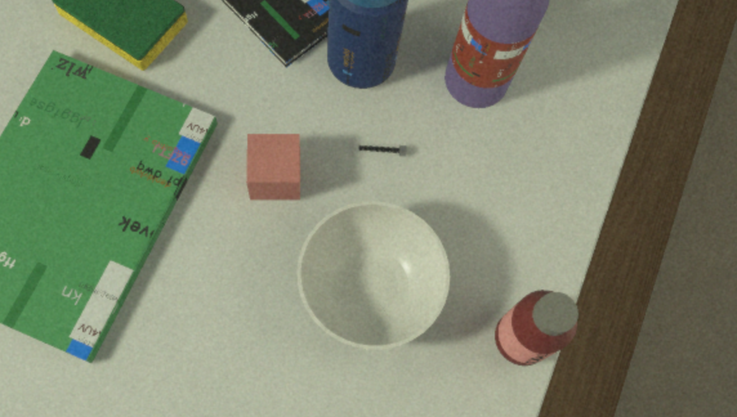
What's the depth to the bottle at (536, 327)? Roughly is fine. 61 cm
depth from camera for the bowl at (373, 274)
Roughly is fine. 70 cm
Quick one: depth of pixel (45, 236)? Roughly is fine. 68 cm
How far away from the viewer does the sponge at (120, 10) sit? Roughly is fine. 74 cm
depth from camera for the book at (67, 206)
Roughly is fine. 69 cm
